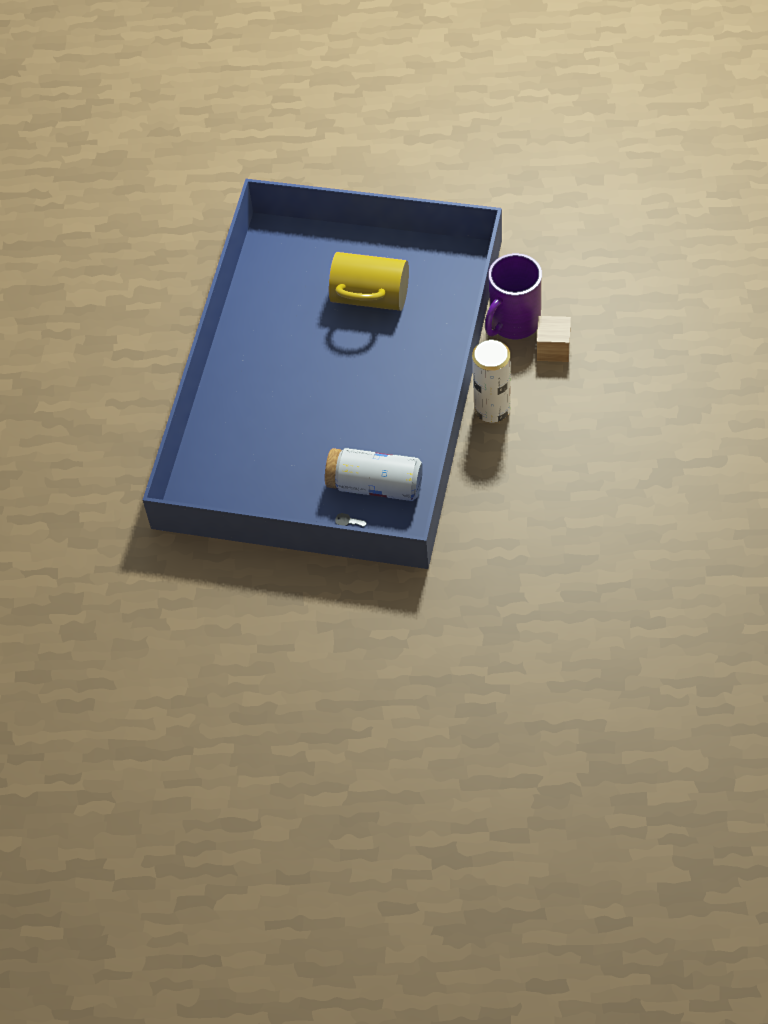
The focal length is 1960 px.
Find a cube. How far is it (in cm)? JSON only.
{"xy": [553, 338], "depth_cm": 285.9}
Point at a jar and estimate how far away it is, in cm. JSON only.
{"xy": [374, 473], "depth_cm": 273.4}
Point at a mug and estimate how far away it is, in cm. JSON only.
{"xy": [514, 297], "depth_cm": 283.9}
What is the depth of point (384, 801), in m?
2.53
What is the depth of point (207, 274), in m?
3.02
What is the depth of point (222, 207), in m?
3.10
